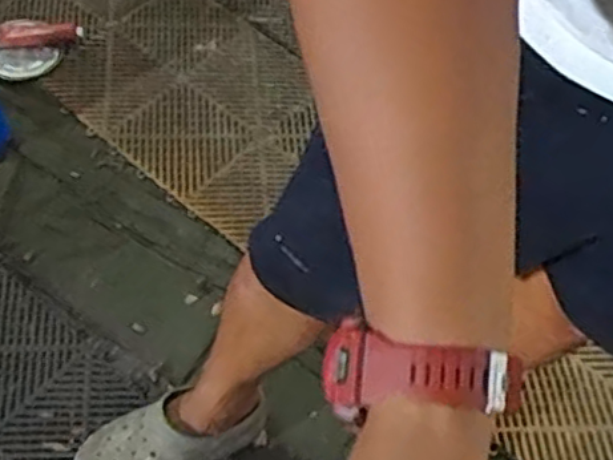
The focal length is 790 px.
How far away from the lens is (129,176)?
1.392 metres

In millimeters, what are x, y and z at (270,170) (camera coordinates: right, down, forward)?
(-66, -106, 1426)

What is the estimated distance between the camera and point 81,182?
1.362m

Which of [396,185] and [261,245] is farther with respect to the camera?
[261,245]

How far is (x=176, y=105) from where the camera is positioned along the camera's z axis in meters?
1.493

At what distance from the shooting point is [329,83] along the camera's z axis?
0.316 metres

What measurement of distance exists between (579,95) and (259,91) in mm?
1073

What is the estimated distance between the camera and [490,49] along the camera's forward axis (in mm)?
318

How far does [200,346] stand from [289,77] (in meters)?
0.588

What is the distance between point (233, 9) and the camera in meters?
1.644

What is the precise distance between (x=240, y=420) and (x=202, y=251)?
1.075ft

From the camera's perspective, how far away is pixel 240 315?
0.869 m

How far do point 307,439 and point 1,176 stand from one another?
682 millimetres

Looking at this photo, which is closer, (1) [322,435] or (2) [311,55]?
(2) [311,55]

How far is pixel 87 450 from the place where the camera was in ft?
3.415

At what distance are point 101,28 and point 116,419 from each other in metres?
0.852

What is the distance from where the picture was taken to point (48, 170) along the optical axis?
1351 mm

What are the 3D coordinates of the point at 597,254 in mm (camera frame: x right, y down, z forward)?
(201, 18, 583)

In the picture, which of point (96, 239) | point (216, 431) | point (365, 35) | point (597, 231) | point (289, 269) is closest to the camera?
point (365, 35)

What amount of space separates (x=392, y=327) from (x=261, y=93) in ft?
4.099

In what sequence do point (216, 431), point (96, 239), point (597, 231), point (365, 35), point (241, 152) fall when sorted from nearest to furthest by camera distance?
1. point (365, 35)
2. point (597, 231)
3. point (216, 431)
4. point (96, 239)
5. point (241, 152)

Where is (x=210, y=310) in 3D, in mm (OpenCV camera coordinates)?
(-154, 129, 1257)
